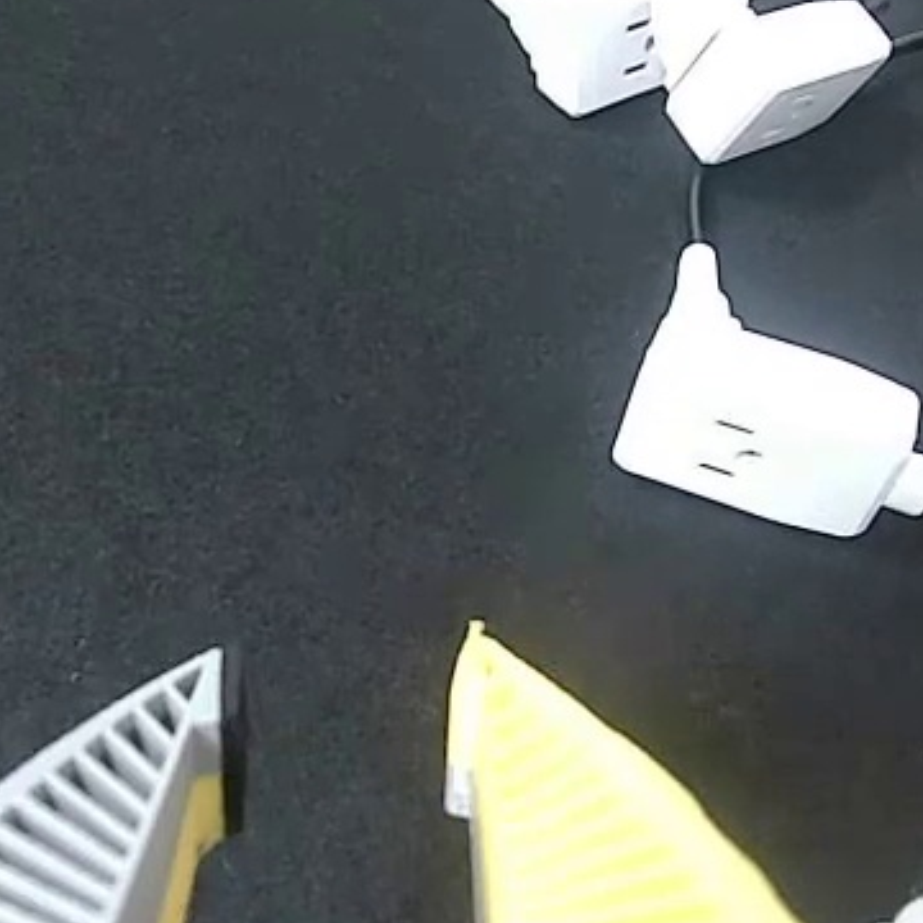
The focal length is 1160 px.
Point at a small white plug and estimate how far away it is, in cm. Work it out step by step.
Position in the image: (773, 73)
Edge pixels: (680, 134), (866, 10)
Size in pixels = sqrt((866 - 680)^2 + (134 - 10)^2) = 224 px
True size: about 5.2 cm
Distance = focal length * true size / size in pixels = 1160 * 5.2 / 224 = 26.9 cm
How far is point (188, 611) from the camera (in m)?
0.228
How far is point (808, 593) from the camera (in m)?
0.219
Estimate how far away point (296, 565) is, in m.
0.232
